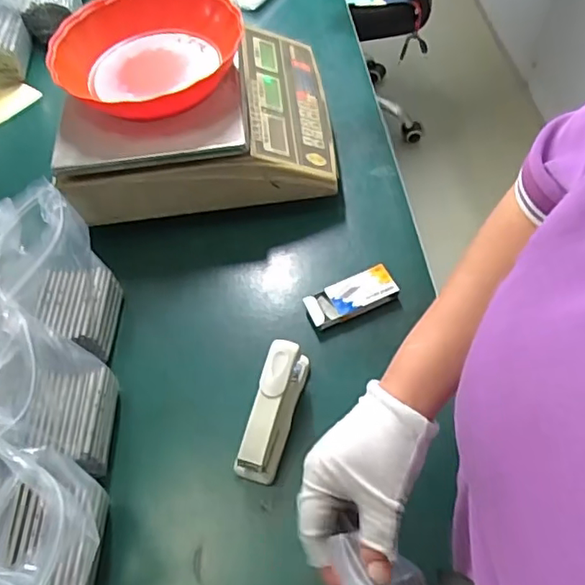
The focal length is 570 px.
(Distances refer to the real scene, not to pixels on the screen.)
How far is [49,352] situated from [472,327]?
34.4cm

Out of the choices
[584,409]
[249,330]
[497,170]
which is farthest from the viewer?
[497,170]

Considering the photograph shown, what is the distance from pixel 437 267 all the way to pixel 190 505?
1171 millimetres

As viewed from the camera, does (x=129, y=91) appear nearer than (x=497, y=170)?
Yes

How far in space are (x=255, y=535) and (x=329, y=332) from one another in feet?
0.65

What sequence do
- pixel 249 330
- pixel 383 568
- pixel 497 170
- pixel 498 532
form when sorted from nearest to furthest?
pixel 498 532, pixel 383 568, pixel 249 330, pixel 497 170

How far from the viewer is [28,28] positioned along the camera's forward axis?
0.88 m

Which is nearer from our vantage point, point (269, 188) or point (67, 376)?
point (67, 376)

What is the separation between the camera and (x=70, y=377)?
1.627 ft

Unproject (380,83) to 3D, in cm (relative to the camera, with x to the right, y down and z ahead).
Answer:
(29.9, -71.3, 191.9)

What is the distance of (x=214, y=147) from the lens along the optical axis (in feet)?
1.90

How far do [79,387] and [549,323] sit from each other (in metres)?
0.40

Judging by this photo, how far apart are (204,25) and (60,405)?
0.45 metres

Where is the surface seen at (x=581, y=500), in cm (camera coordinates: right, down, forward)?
(10.0, 7.2, 20.1)

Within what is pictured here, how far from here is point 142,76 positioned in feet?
2.10

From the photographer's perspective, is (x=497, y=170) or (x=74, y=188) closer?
(x=74, y=188)

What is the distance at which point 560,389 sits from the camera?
0.693 ft

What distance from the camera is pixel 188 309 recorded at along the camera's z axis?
24.15 inches

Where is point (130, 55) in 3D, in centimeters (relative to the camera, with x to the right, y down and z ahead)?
(-19.0, -27.9, 65.6)

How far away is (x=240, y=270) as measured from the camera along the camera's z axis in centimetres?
63.7

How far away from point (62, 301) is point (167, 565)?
0.853ft

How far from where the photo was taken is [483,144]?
183.6 cm

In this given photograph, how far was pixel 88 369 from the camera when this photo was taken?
1.666 ft
